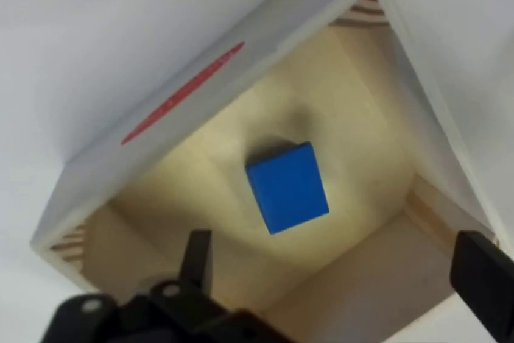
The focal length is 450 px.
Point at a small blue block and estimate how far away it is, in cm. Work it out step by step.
Position in the image: (284, 179)
Opposite edges: (257, 201), (320, 176)
Size in the image = √((320 - 257)² + (201 - 176)²) = 68 px
Actual size ≈ 3.0 cm
Depth = focal length · actual size / size in the image = 450 · 3.0 / 68 = 19.9 cm
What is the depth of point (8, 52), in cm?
17.1
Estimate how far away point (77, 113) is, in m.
0.18
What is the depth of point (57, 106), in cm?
18.3
